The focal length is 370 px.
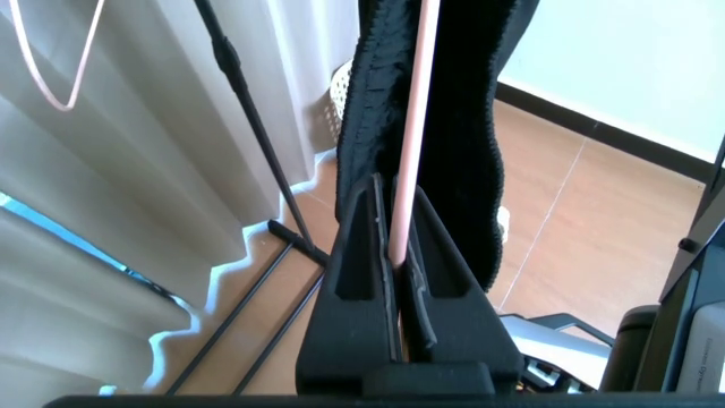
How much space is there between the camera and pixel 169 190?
2.886ft

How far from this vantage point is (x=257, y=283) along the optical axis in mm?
1233

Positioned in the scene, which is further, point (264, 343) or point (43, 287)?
point (264, 343)

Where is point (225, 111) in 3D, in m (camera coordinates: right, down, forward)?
(-0.333, -0.234, 0.927)

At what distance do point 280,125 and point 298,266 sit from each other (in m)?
0.475

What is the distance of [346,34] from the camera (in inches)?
46.76

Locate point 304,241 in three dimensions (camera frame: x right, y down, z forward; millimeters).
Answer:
(-187, 127, 1272)

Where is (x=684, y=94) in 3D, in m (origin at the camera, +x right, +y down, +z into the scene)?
(1.028, -0.348, 1.154)

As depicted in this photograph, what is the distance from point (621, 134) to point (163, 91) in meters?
1.486

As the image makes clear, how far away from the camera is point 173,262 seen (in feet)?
3.363

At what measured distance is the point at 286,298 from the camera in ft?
3.960

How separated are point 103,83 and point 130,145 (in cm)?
12.5

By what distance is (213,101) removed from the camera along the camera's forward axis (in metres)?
0.859

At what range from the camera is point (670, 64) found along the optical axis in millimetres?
1116

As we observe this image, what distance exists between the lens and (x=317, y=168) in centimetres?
145.9

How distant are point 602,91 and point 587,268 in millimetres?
632

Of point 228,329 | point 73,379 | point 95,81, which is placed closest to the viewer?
point 95,81

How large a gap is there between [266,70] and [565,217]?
1.072m

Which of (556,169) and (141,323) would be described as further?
(556,169)

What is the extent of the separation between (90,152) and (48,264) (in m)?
0.240

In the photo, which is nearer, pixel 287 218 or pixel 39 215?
pixel 39 215

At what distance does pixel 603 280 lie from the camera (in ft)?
3.738

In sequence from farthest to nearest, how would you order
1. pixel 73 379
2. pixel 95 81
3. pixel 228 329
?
1. pixel 228 329
2. pixel 73 379
3. pixel 95 81
